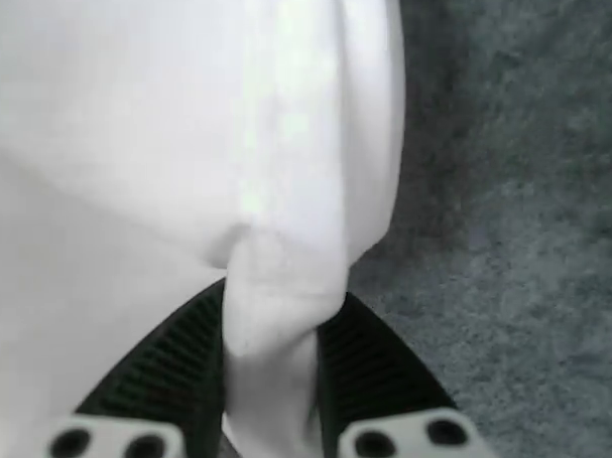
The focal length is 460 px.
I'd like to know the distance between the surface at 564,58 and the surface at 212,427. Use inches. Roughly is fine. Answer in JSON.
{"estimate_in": 5}
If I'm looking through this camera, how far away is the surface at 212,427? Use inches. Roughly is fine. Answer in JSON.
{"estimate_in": 4}
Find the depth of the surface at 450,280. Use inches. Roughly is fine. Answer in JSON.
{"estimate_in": 6}
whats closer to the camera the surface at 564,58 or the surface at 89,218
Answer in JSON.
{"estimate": "surface at 564,58"}
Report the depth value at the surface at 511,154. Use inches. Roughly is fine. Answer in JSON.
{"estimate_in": 5}
